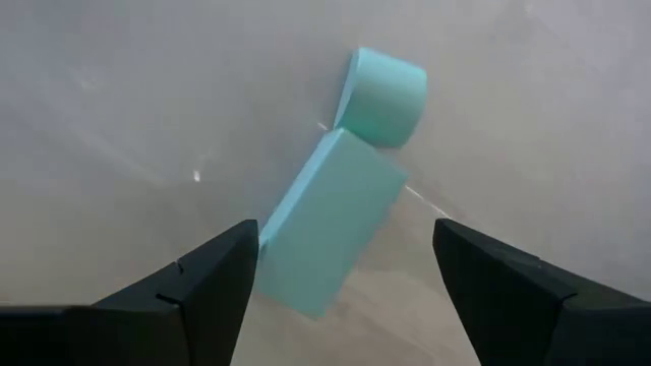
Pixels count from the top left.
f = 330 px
- Say the depth of the flat bar located at 326,229. Tell me briefly.
- 0.126 metres or so.
- How far from the spot at pixel 436,107 is the flat bar located at 326,229? Tell me briefly.
- Looks like 0.083 metres.
- Estimate the distance from the camera to the spot at pixel 436,107. Tell me briefly.
- Approximately 0.160 metres.
- Pick the farther one: the spot at pixel 416,264 or the spot at pixel 133,52. Answer in a sentence.
- That's the spot at pixel 416,264.
- Figure out whether the spot at pixel 270,36 or the spot at pixel 119,297 is nearer the camera. Tell me briefly.
- Closer: the spot at pixel 119,297
- Estimate the distance from the camera to the spot at pixel 473,183. Tell me briefly.
- About 0.164 metres from the camera.
